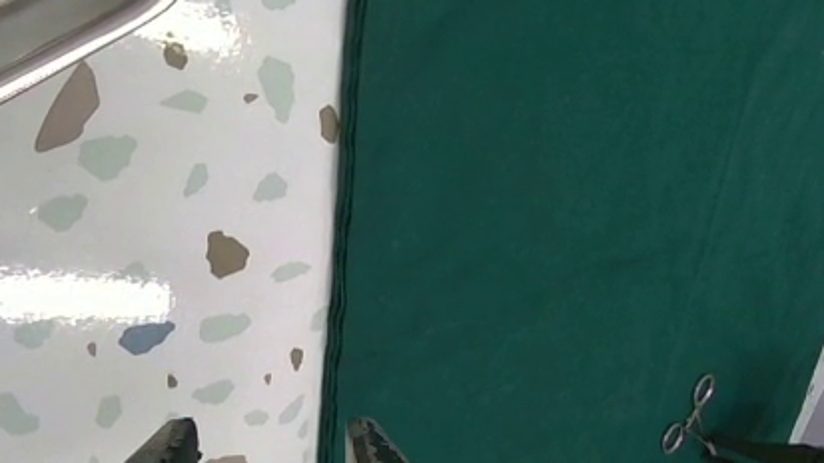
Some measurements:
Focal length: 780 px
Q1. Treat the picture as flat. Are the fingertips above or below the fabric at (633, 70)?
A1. Below

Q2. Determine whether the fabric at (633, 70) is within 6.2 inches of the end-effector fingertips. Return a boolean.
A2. False

